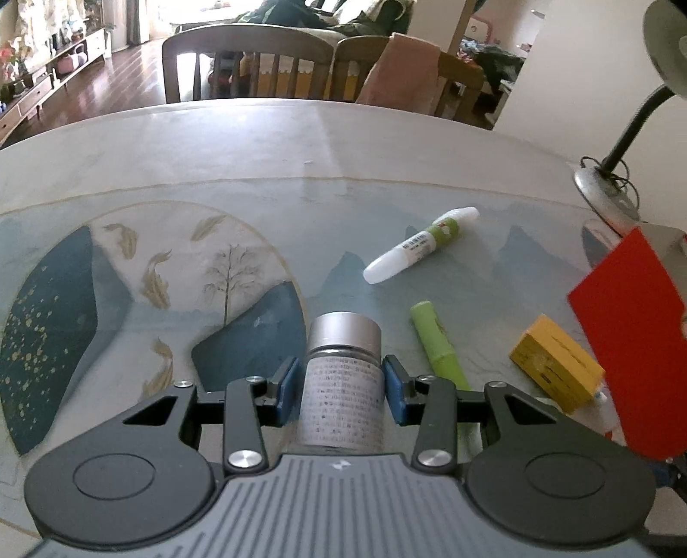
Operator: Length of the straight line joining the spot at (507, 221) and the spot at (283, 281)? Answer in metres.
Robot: 0.242
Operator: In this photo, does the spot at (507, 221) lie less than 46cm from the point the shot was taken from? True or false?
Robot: true
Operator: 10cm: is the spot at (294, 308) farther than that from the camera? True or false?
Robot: true
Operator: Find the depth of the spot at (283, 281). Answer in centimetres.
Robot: 21.3
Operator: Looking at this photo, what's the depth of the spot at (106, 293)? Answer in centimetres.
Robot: 17.9
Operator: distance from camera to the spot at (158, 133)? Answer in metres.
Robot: 0.293
